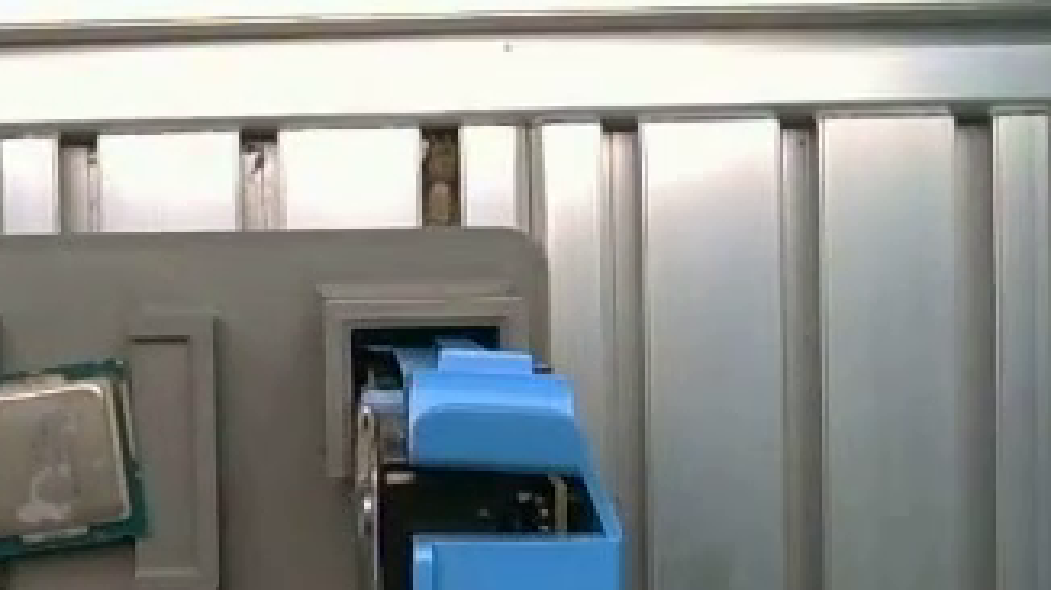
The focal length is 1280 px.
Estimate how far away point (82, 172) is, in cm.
28.3
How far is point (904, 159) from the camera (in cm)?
28.5
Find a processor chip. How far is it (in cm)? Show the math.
Location: (46, 443)
Endpoints: (35, 370), (61, 546)
Apparent size = √((61 - 35)² + (546 - 370)²) = 178 px
Physical size ≈ 3.7 cm
Distance from the camera = focal length × physical size / apparent size = 1280 × 3.7 / 178 = 26.6 cm
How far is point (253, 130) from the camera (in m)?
0.282
